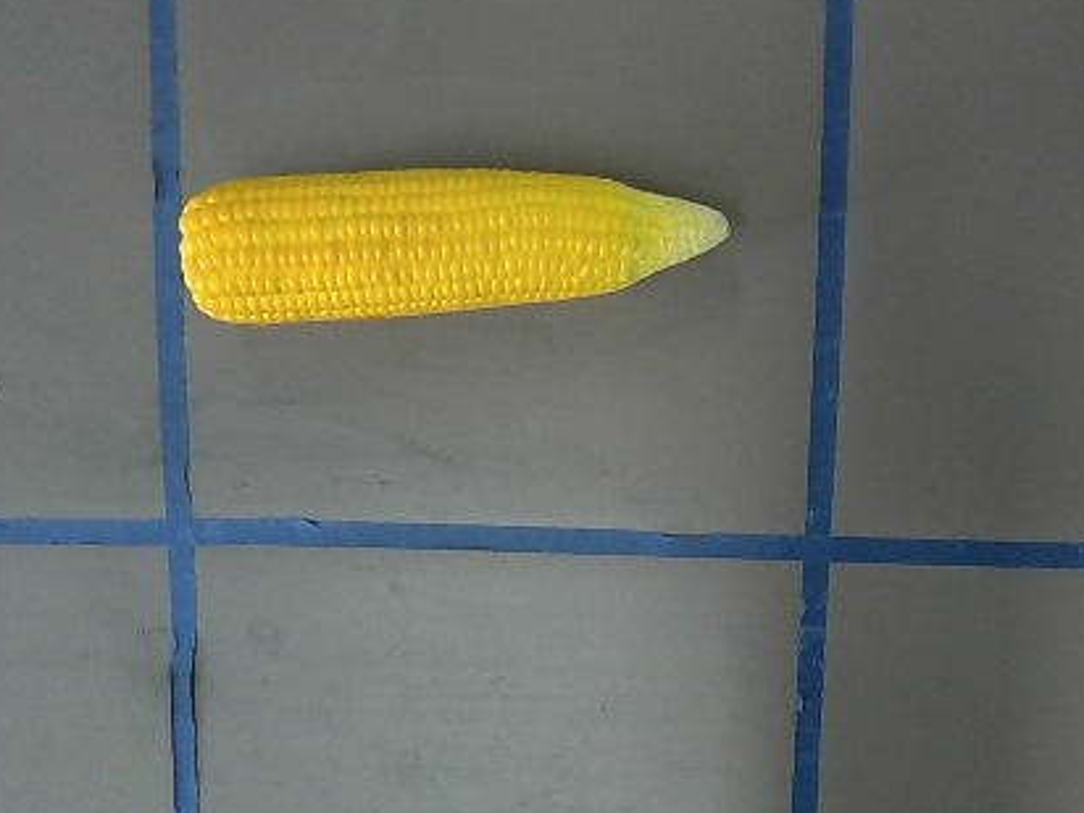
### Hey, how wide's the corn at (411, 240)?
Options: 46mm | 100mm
46mm

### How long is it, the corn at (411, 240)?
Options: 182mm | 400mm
182mm

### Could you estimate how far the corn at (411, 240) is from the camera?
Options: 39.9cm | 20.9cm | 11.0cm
39.9cm

